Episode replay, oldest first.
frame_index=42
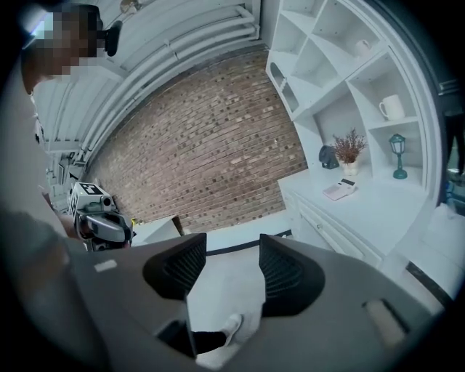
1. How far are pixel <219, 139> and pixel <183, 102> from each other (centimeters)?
They're about 69.5 cm apart.
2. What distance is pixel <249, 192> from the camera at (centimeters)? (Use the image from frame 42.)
Maybe 123.7 cm.
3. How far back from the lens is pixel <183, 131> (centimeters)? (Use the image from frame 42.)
About 117.9 cm.
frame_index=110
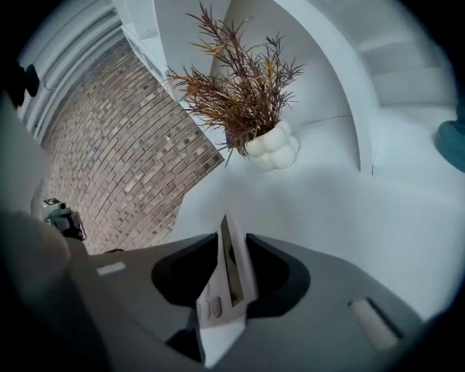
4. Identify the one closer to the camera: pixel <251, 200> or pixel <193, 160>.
It's pixel <251, 200>.
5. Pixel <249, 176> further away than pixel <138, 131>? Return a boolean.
false
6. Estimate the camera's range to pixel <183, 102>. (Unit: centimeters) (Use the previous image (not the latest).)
Maybe 110.8 cm.
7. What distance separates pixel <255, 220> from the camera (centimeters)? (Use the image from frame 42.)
Close to 127.5 cm.
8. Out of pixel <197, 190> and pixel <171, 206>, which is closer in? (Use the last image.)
Pixel <197, 190> is the nearer one.
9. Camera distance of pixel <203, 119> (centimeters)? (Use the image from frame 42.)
About 113.4 cm.
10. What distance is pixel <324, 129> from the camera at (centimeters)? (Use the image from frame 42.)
It's roughly 85.6 cm from the lens.
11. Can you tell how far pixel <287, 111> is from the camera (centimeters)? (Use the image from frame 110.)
It's roughly 31.0 cm from the lens.
